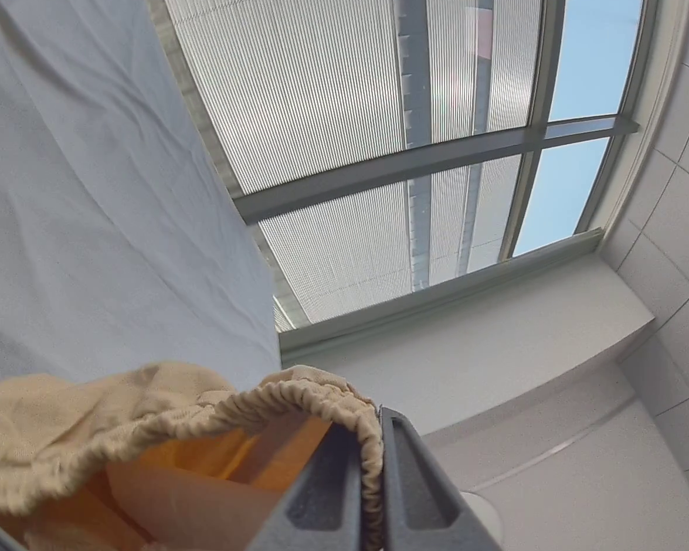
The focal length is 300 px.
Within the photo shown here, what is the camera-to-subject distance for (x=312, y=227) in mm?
1514

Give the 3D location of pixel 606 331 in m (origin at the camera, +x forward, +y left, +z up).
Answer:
(1.755, -1.908, -0.445)

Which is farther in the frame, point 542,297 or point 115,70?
point 542,297

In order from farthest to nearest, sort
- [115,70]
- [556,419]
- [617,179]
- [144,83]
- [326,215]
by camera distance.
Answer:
[556,419] → [617,179] → [326,215] → [144,83] → [115,70]

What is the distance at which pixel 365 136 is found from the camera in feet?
4.28

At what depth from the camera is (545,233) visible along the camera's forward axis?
2113mm

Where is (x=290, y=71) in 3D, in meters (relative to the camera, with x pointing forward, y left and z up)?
(1.006, 0.216, 0.773)

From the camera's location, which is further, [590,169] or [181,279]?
[590,169]

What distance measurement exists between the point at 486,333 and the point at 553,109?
1.48 meters

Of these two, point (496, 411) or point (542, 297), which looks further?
point (542, 297)

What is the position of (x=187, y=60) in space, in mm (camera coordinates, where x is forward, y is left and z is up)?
(873, 579, 758)

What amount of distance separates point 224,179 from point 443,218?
119.9cm

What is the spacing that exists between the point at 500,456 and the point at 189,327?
246.8 cm

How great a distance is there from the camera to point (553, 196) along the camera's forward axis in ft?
5.97

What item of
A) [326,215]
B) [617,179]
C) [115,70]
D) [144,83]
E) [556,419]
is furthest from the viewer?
[556,419]

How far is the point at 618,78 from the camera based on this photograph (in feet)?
4.05

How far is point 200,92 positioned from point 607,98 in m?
2.31

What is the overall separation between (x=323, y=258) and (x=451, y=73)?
44.92 inches

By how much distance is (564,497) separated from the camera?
67.89 inches

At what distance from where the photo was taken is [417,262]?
6.296ft

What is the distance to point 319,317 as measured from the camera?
2.07 metres

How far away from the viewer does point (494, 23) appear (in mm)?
969

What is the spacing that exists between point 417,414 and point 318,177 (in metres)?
1.44
